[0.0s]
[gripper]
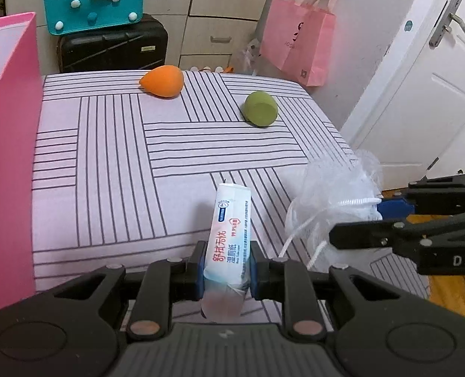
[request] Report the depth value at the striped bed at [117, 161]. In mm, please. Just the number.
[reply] 244
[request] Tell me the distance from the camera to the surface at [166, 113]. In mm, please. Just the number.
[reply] 304
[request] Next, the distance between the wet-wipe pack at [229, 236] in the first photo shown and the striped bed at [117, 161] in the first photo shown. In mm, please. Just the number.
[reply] 154
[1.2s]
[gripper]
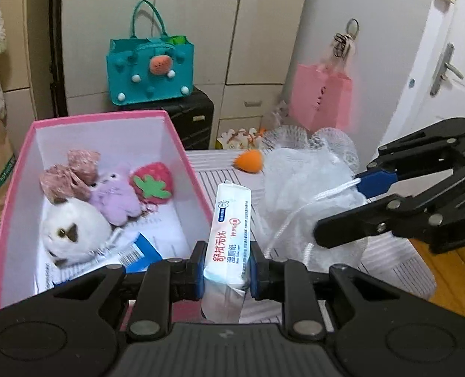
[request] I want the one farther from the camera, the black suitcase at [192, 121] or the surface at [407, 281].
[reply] black suitcase at [192, 121]
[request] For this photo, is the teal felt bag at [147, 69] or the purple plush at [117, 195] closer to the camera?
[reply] purple plush
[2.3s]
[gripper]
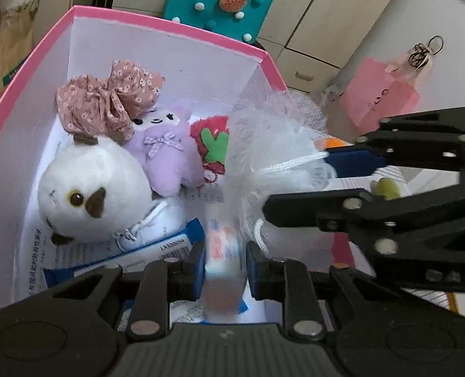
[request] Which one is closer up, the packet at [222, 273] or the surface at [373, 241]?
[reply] surface at [373, 241]
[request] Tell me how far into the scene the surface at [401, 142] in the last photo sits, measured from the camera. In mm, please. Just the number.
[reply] 131
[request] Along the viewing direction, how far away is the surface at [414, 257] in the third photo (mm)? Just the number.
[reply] 73
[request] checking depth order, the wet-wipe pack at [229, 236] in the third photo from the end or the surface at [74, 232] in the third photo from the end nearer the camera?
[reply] wet-wipe pack at [229, 236] in the third photo from the end
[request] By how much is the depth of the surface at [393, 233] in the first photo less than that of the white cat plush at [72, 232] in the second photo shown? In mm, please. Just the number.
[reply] 114
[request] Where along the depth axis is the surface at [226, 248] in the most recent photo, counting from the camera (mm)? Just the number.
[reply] 137
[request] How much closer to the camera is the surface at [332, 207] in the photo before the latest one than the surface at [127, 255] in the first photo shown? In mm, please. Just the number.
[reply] 42
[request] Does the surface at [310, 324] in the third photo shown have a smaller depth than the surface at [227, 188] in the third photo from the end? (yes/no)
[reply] yes
